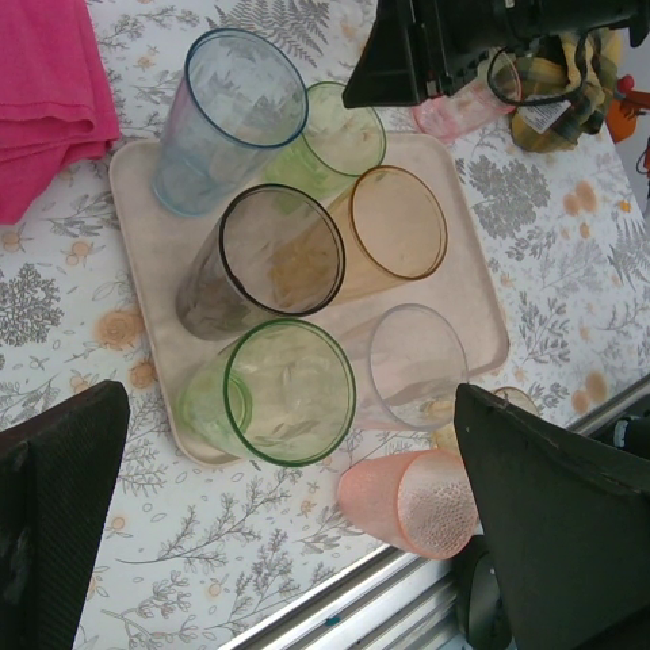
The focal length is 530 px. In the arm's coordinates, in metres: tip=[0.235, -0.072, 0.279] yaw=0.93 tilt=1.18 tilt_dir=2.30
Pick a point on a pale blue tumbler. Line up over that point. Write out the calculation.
Pale blue tumbler: at (240, 104)
Spot straight below the gripper: (128, 436)
Gap right in the image ≈ 0.038 m
Gap up in the image ≈ 0.215 m
Image right, in the arm's axes = (cos(yaw), sin(yaw)) = (cos(0.93), sin(0.93)) = (0.598, 0.802)
Image up, in the arm's axes = (-sin(yaw), cos(yaw)) = (-0.802, 0.598)
Move = gap right · image right + gap up · image up = 0.038 · (0.598, 0.802) + 0.215 · (-0.802, 0.598) = (-0.150, 0.159) m
Target = tip + move = (0.235, -0.072) + (-0.150, 0.159) = (0.085, 0.087) m
Length of the move = √((-0.150)² + 0.159²) = 0.219 m
Already lined up (within 0.02 m)? 0.219 ≥ 0.02, so no
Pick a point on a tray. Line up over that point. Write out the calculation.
Tray: at (161, 240)
Spot straight below the gripper: (128, 436)
Gap right in the image ≈ 0.013 m
Gap up in the image ≈ 0.155 m
Image right, in the arm's axes = (cos(yaw), sin(yaw)) = (cos(0.93), sin(0.93)) = (0.598, 0.802)
Image up, in the arm's axes = (-sin(yaw), cos(yaw)) = (-0.802, 0.598)
Move = gap right · image right + gap up · image up = 0.013 · (0.598, 0.802) + 0.155 · (-0.802, 0.598) = (-0.117, 0.103) m
Target = tip + move = (0.235, -0.072) + (-0.117, 0.103) = (0.118, 0.031) m
Length of the move = √((-0.117)² + 0.103²) = 0.156 m
Already lined up (within 0.02 m)? 0.156 ≥ 0.02, so no
